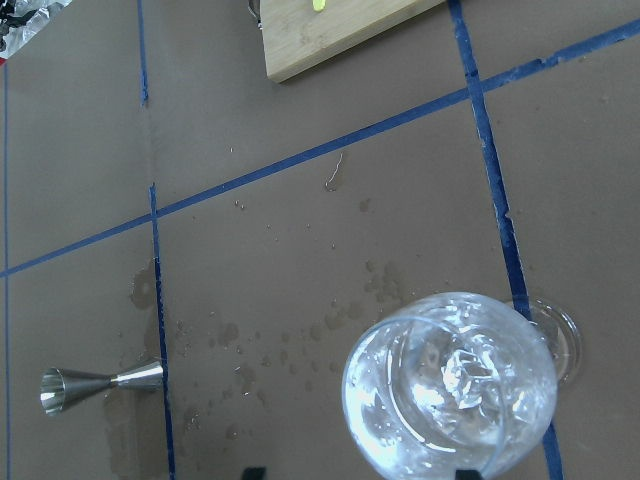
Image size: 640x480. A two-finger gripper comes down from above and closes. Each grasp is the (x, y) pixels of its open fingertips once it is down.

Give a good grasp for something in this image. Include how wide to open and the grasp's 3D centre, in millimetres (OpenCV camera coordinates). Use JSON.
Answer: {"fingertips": [[77, 355], [81, 419]], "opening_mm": 65, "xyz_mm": [-252, 155, 481]}

